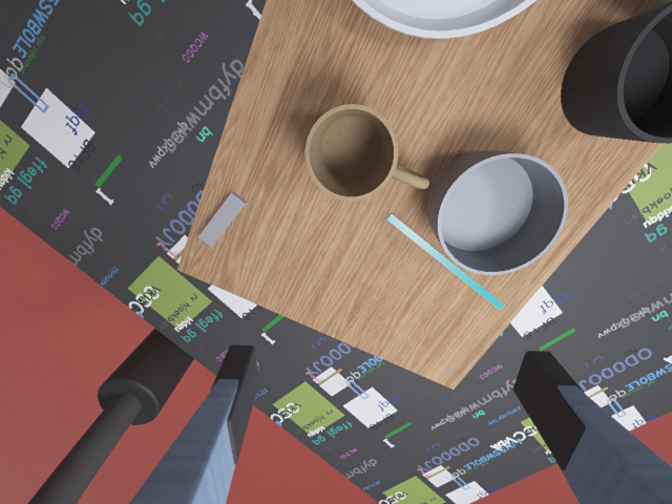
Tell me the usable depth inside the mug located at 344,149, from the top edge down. 70 millimetres.
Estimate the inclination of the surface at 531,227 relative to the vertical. 3 degrees.
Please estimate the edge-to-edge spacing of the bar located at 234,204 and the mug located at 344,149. 96 millimetres.
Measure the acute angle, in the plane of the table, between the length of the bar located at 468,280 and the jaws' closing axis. 37 degrees.
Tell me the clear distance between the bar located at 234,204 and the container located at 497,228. 201 millimetres.
